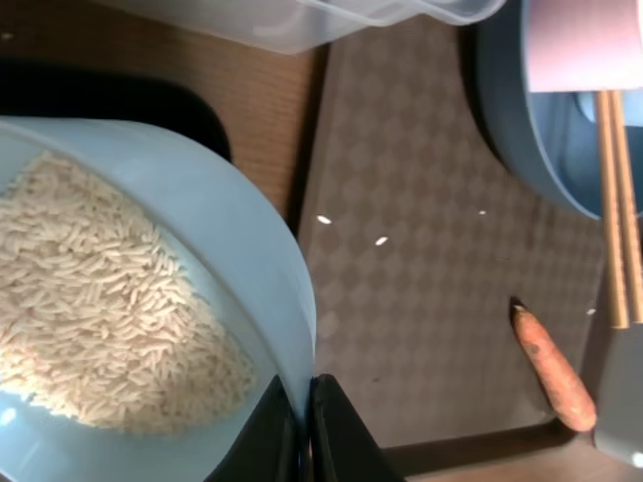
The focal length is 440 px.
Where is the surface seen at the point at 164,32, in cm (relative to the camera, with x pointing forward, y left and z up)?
(16.8, 6.2, 8.2)

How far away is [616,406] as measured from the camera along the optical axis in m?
0.377

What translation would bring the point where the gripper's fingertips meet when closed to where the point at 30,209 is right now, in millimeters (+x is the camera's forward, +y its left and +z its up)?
(17, 72, 42)

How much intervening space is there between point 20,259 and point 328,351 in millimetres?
153

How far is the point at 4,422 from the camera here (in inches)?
4.86

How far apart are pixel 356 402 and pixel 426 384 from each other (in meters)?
0.053

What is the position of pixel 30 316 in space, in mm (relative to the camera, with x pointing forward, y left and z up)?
(121, 85, -22)

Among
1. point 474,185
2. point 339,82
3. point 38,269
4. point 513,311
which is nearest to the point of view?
point 38,269

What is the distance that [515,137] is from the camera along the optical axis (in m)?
0.230

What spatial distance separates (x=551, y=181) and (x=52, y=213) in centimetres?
22.4

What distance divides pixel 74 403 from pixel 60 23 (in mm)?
131

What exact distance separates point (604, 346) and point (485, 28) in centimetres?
27.1

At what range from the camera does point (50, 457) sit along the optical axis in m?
0.125

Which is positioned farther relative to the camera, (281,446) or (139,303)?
(139,303)

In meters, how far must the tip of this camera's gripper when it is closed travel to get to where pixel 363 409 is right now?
0.168

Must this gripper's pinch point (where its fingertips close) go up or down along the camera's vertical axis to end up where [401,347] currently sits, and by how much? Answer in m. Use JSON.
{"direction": "down", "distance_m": 0.028}

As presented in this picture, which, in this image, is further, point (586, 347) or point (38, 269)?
point (586, 347)

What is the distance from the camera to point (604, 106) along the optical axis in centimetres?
26.1

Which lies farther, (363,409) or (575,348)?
(575,348)

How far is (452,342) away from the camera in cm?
27.8

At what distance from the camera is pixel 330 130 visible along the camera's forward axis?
0.211 m

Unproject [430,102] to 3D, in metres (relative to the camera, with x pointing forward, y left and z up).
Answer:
(0.242, -0.060, 0.076)

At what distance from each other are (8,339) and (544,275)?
31.9 cm

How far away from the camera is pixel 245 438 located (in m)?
0.064

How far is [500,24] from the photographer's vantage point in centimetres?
21.6

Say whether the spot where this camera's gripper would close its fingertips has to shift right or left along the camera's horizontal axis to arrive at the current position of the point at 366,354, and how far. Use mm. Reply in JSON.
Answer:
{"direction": "right", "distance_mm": 31}

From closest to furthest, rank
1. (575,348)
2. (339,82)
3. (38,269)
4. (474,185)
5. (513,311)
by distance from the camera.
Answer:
1. (38,269)
2. (339,82)
3. (474,185)
4. (513,311)
5. (575,348)
